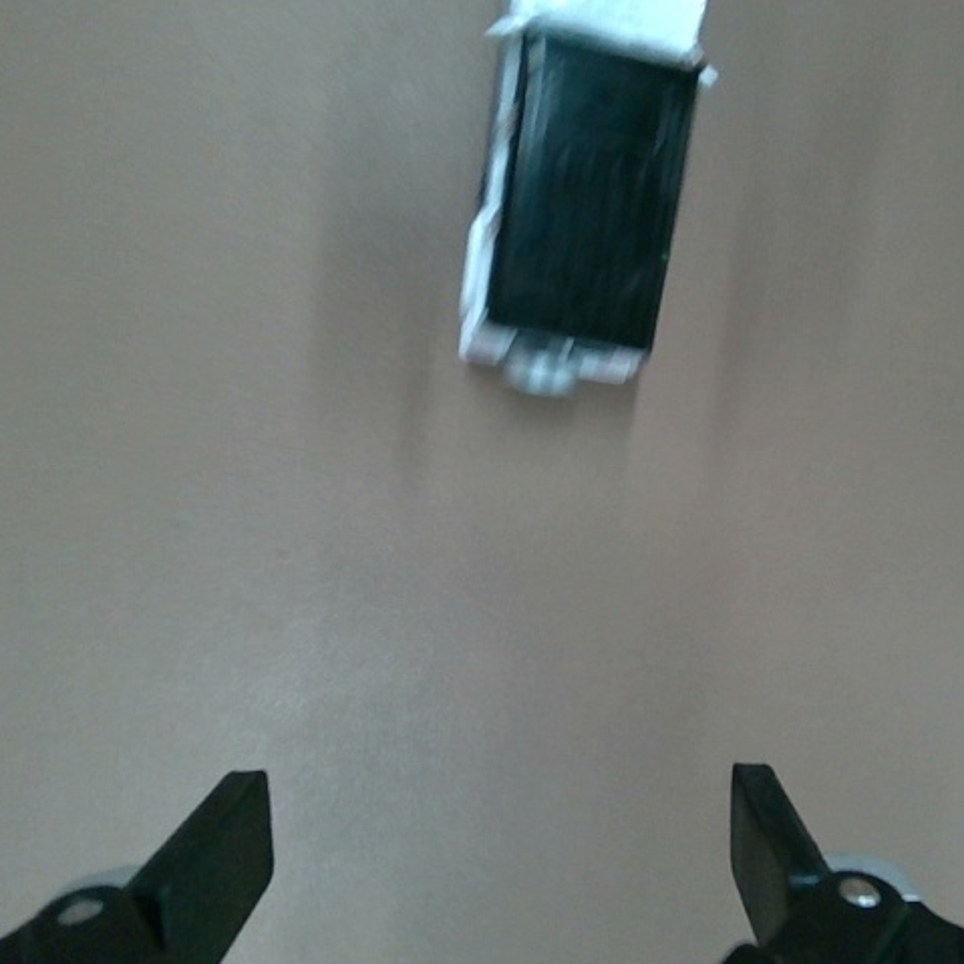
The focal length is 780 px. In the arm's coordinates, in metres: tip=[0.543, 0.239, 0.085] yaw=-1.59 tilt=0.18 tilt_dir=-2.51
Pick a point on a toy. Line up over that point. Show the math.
Toy: pixel (580, 210)
Where the gripper would land: (492, 621)
Gap right in the picture ≈ 0.025 m
Gap up in the picture ≈ 0.120 m
Picture right, in the arm's axes = (cos(yaw), sin(yaw)) = (cos(-1.59), sin(-1.59)) = (-0.019, -1.000)
Picture up, in the arm's axes = (-sin(yaw), cos(yaw)) = (1.000, -0.019)
Move = gap right * picture right + gap up * picture up = 0.025 * (-0.019, -1.000) + 0.120 * (1.000, -0.019) = (0.120, -0.027) m
Goal = tip + move = (0.543, 0.239) + (0.120, -0.027) = (0.663, 0.212) m
Length of the move = sqrt(0.120^2 + (-0.027)^2) = 0.123 m
Lined up before the move (within 0.02 m)? 0.123 >= 0.02, so no
